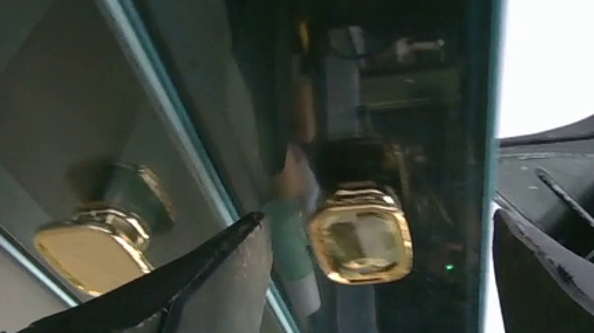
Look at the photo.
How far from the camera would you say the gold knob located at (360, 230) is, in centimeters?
14.9

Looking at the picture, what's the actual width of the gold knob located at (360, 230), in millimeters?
28

